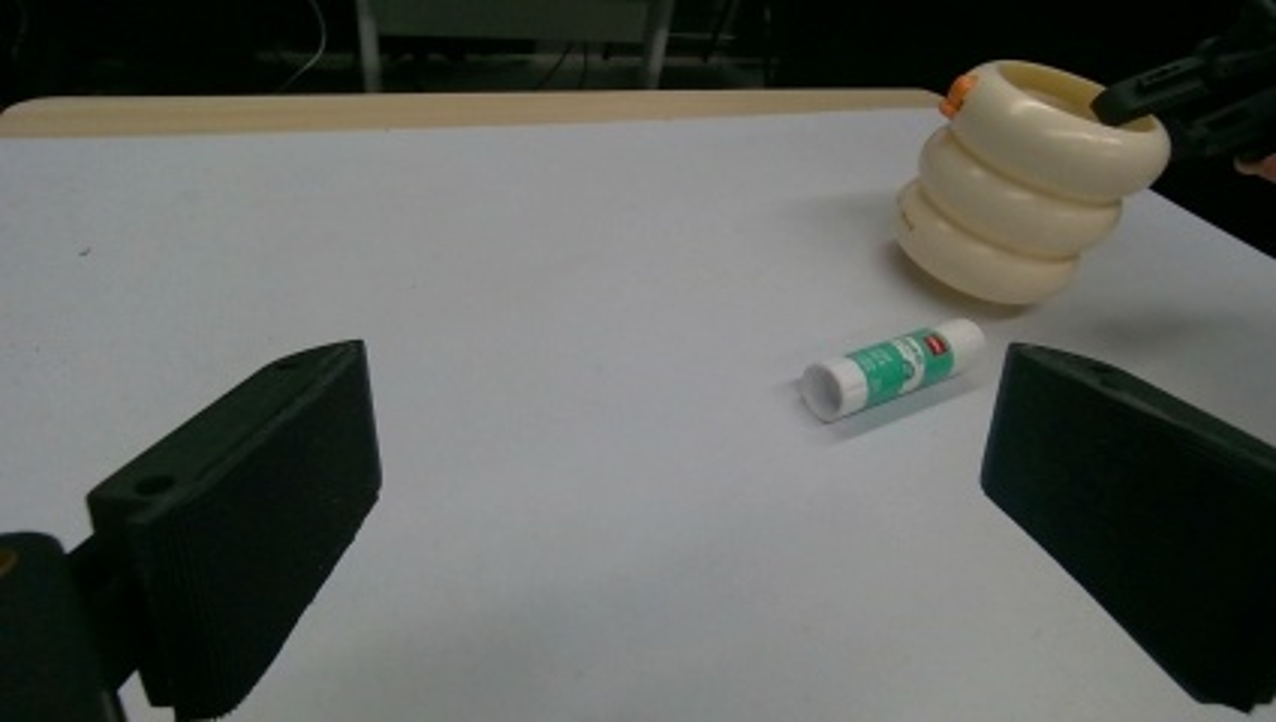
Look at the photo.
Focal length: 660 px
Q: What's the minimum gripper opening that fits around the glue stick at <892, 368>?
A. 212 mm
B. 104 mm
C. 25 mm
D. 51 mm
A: C
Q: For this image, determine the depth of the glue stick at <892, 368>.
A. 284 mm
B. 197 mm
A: A
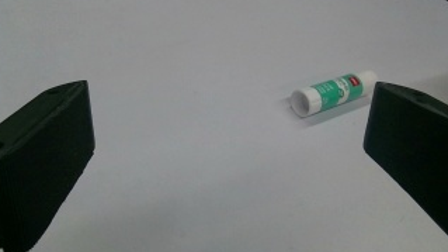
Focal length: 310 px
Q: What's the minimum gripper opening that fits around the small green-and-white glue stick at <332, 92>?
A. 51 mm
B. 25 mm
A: B
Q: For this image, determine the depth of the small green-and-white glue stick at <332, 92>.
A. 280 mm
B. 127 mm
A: A
